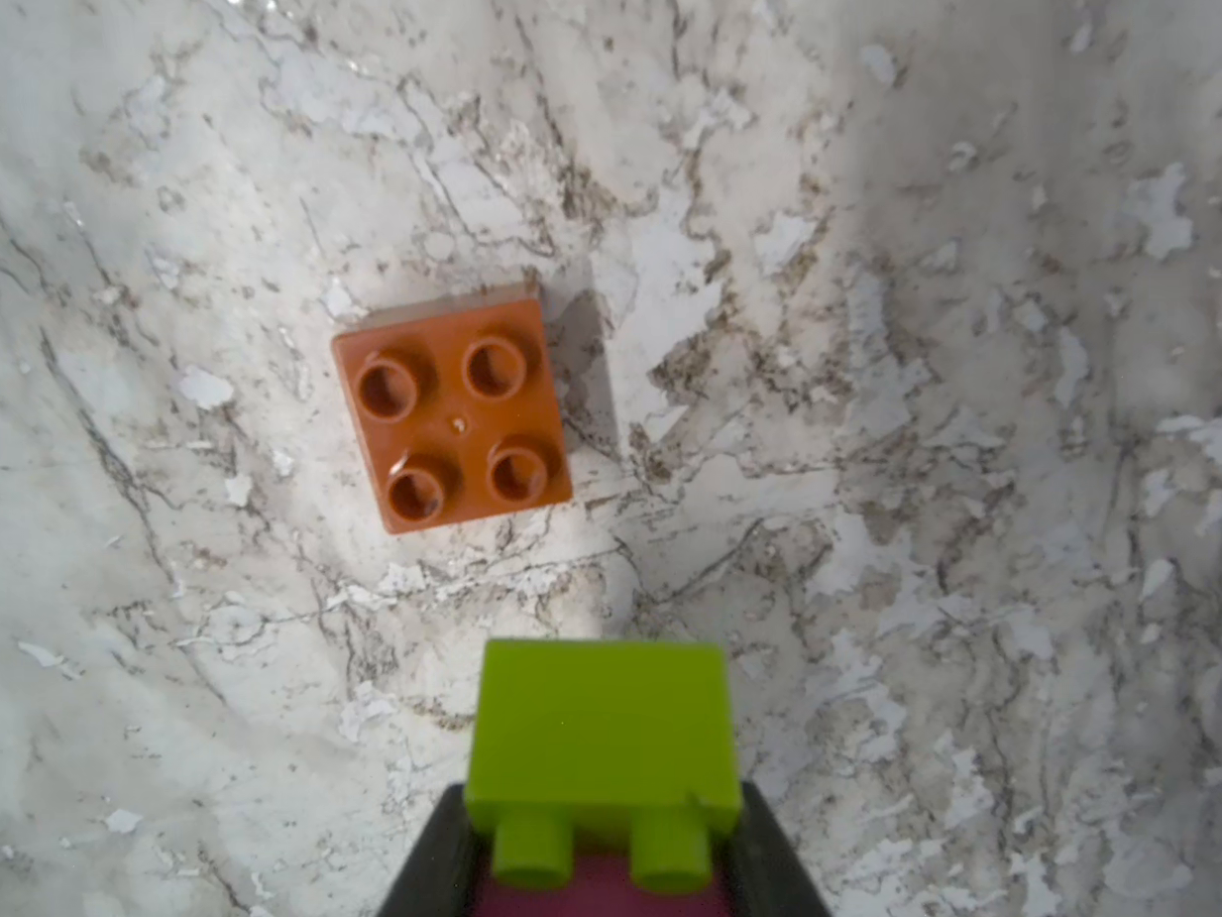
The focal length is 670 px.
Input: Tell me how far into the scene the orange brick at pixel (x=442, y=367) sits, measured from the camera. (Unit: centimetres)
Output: 10.0
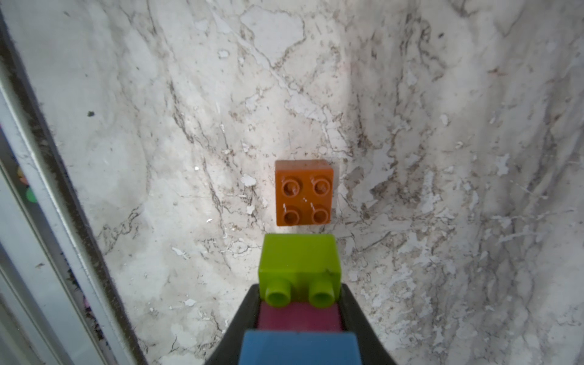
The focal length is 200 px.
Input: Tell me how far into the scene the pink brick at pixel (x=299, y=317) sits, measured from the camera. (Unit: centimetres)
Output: 7.1
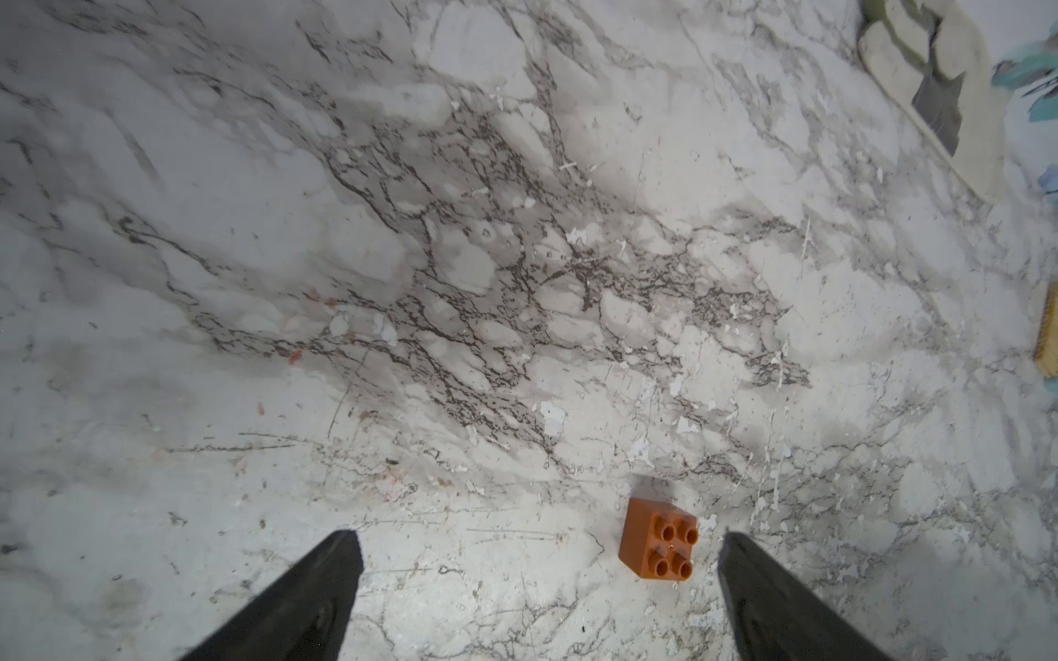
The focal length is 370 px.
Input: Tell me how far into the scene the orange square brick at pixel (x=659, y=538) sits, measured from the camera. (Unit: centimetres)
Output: 18.4
